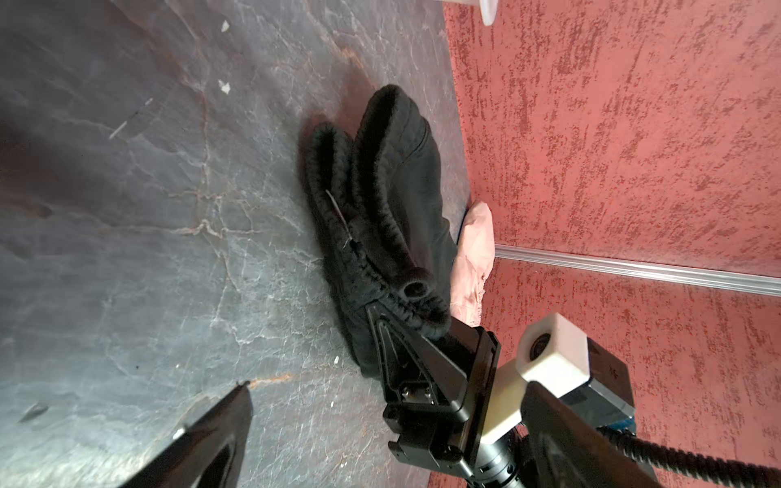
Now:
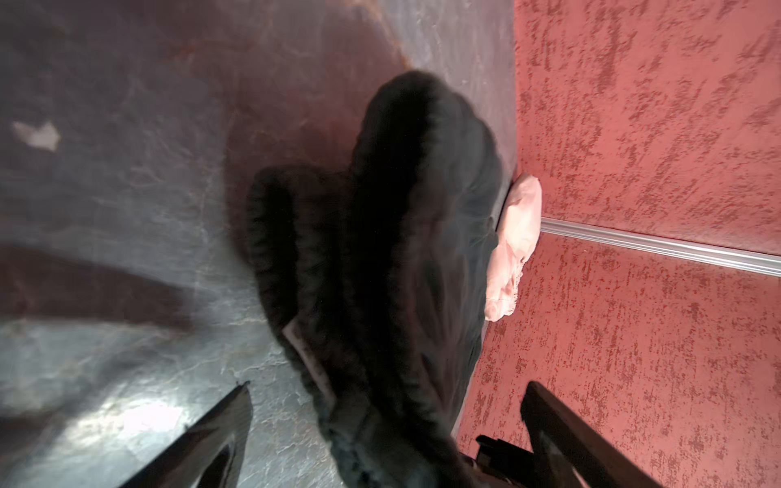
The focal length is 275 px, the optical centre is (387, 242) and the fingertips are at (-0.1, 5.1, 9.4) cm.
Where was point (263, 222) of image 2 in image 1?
[317, 161]
